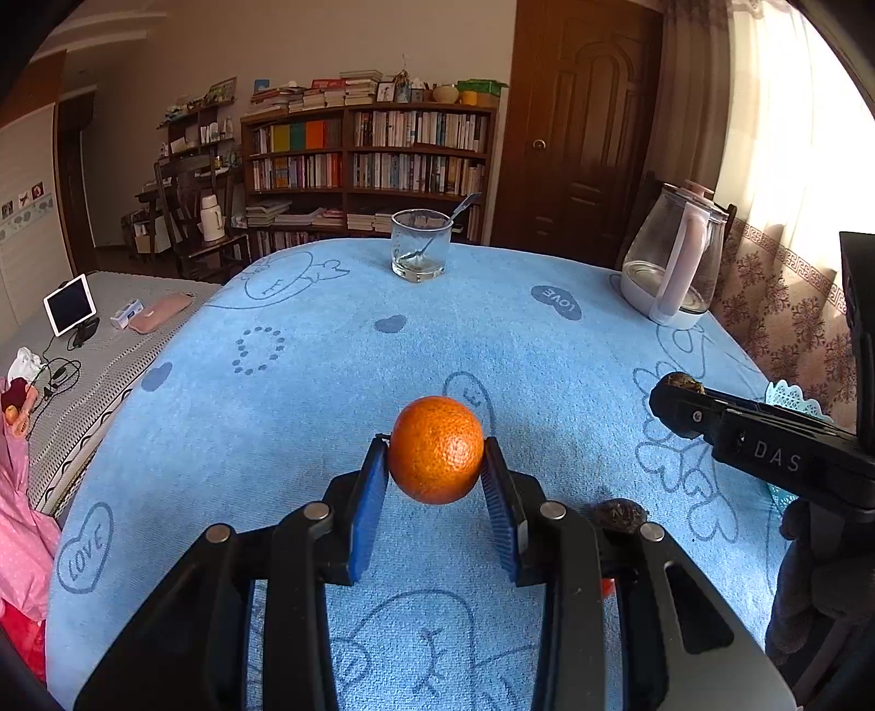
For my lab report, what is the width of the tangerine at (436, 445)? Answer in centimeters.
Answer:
3.0 cm
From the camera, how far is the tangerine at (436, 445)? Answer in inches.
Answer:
4.1 in
